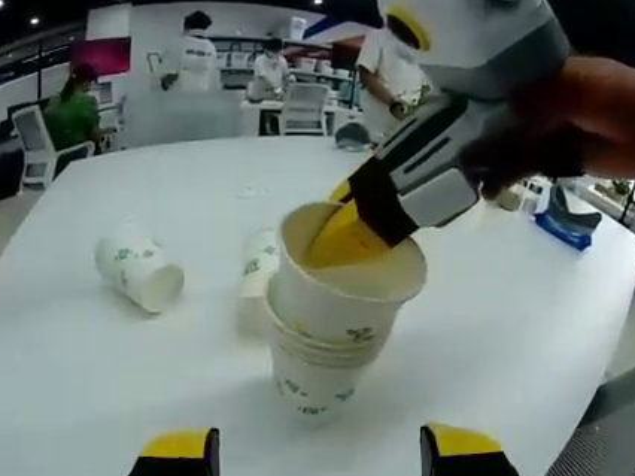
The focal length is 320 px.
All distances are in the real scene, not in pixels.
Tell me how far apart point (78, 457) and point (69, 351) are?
11.2 cm

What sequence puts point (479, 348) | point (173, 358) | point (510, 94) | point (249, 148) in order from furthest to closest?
point (249, 148) → point (479, 348) → point (173, 358) → point (510, 94)

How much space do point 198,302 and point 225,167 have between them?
49.0cm

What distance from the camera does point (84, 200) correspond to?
509 mm

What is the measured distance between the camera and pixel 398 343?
27.8cm

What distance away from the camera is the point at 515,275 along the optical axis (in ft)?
1.404

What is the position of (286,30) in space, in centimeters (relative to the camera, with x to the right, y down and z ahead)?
(-49.7, -349.7, 442.7)

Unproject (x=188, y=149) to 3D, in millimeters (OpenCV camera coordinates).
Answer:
(-387, -277, 878)

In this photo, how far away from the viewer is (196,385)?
8.34 inches

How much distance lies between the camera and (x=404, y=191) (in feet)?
0.444

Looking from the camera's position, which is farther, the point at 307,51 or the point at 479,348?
the point at 307,51

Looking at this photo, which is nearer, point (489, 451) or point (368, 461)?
point (489, 451)

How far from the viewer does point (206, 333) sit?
264 millimetres

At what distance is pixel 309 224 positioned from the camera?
6.57 inches

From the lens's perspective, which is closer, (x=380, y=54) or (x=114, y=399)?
(x=114, y=399)

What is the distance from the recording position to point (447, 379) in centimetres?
24.2

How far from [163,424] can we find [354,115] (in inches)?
131.48

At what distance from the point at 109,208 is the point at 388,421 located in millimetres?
552

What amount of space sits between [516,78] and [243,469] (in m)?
0.254

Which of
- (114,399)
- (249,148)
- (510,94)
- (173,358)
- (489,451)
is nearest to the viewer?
(489,451)

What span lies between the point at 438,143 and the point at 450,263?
1.109 ft

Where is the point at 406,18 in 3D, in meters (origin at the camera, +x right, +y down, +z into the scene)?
(0.034, -0.089, 0.100)

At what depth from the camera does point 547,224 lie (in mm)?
649
